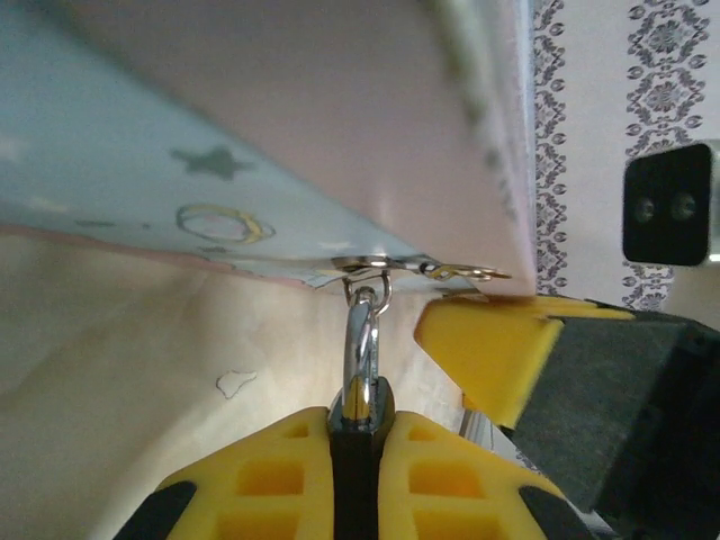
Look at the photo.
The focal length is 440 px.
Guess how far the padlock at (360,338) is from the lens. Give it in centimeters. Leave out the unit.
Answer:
8.3
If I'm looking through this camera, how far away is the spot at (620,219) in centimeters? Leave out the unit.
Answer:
51.8
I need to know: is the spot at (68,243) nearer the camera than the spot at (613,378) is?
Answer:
Yes.
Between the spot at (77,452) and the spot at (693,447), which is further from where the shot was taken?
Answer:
spot at (693,447)
